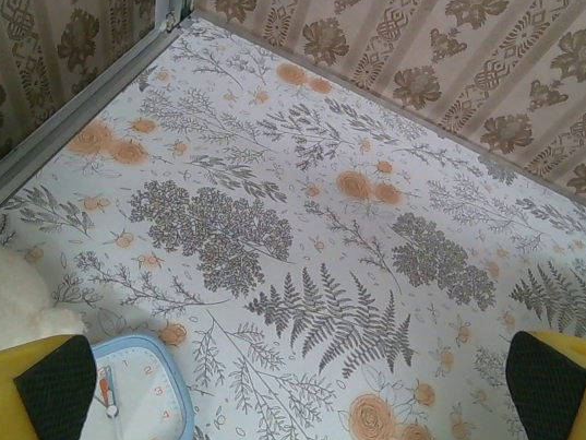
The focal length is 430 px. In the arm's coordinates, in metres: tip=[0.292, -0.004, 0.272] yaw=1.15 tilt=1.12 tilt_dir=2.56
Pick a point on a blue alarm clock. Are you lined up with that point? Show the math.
Blue alarm clock: at (141, 409)
Going straight down, the gripper lands: below the image
Offset right in the image ≈ -0.035 m
Offset up in the image ≈ 0.026 m
Image right, in the arm's axes = (cos(yaw), sin(yaw)) = (cos(1.15), sin(1.15)) = (0.408, 0.913)
Image up, in the arm's axes = (-sin(yaw), cos(yaw)) = (-0.913, 0.408)
Move = offset right × image right + offset up × image up = -0.035 × (0.408, 0.913) + 0.026 × (-0.913, 0.408) = (-0.038, -0.021) m
Goal = tip + move = (0.292, -0.004) + (-0.038, -0.021) = (0.254, -0.025) m
Distance to move = √((-0.038)² + (-0.021)²) = 0.043 m
Lined up (within 0.02 m)? 0.043 ≥ 0.02, so no
